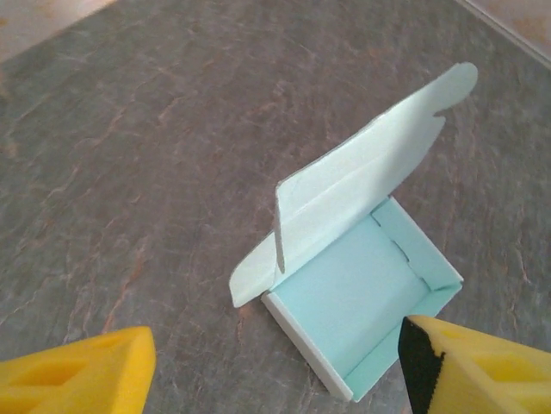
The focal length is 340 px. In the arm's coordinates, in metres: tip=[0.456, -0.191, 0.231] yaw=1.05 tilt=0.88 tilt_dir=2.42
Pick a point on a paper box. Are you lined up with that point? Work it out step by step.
Paper box: at (345, 265)
Spot straight below the gripper: (222, 345)
Offset right in the image ≈ 0.116 m
Offset up in the image ≈ 0.073 m
Image right, in the arm's axes = (cos(yaw), sin(yaw)) = (cos(1.05), sin(1.05)) = (0.498, 0.867)
Image up, in the arm's axes = (-sin(yaw), cos(yaw)) = (-0.867, 0.498)
Move = offset right × image right + offset up × image up = 0.116 × (0.498, 0.867) + 0.073 × (-0.867, 0.498) = (-0.006, 0.137) m
Goal = tip + move = (0.456, -0.191) + (-0.006, 0.137) = (0.450, -0.054) m
Distance to move = √((-0.006)² + 0.137²) = 0.137 m
Lined up (within 0.02 m)? 0.137 ≥ 0.02, so no
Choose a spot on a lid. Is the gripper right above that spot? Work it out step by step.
Lid: at (324, 198)
Spot straight below the gripper: (222, 345)
Offset right in the image ≈ 0.047 m
Offset up in the image ≈ 0.079 m
Image right, in the arm's axes = (cos(yaw), sin(yaw)) = (cos(1.05), sin(1.05)) = (0.498, 0.867)
Image up, in the arm's axes = (-sin(yaw), cos(yaw)) = (-0.867, 0.498)
Move = offset right × image right + offset up × image up = 0.047 × (0.498, 0.867) + 0.079 × (-0.867, 0.498) = (-0.045, 0.080) m
Goal = tip + move = (0.456, -0.191) + (-0.045, 0.080) = (0.411, -0.111) m
Distance to move = √((-0.045)² + 0.080²) = 0.092 m
Lined up (within 0.02 m)? 0.092 ≥ 0.02, so no
